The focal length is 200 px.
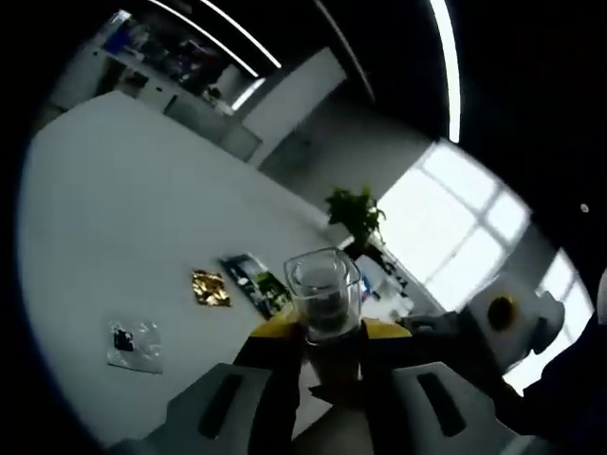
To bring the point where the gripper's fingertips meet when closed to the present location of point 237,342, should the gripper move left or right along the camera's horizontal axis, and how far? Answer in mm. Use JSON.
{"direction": "left", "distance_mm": 115}

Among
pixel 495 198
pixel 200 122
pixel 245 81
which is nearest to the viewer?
pixel 200 122

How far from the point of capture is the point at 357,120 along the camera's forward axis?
2851 mm

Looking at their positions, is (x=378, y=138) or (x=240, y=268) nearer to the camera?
(x=240, y=268)

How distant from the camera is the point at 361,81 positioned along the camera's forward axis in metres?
2.393

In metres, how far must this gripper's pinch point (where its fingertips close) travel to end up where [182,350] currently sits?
0.177

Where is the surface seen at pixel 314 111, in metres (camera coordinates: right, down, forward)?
(-0.174, -2.255, 3.231)

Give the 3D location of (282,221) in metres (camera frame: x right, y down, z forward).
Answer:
(-0.164, -0.048, 0.784)

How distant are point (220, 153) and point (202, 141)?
0.393 ft

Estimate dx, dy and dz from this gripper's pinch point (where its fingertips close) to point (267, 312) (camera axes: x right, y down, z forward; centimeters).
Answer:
(-9.5, 8.7, 19.9)

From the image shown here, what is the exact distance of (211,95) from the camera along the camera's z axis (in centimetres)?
345.6

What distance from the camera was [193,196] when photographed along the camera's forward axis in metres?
0.412

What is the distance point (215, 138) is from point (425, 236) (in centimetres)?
230.0

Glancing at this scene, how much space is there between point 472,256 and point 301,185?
102.07 inches

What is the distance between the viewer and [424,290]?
6.656 ft

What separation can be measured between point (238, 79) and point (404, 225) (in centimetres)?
543.9

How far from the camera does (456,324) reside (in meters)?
0.134

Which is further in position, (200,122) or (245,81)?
(245,81)

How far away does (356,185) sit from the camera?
266.8 centimetres

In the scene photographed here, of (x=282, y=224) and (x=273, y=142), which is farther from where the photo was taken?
(x=273, y=142)

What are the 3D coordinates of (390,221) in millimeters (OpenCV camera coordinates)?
(826, -151, 2411)

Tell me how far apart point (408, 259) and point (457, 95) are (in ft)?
6.323

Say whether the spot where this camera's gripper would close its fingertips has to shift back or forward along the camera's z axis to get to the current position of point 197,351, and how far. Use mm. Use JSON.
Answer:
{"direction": "forward", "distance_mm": 45}

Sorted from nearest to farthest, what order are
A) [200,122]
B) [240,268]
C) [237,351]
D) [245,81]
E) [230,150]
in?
[237,351] → [240,268] → [200,122] → [230,150] → [245,81]

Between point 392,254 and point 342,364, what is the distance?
7.801ft

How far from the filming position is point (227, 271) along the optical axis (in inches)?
12.83

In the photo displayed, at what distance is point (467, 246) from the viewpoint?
6.362 feet
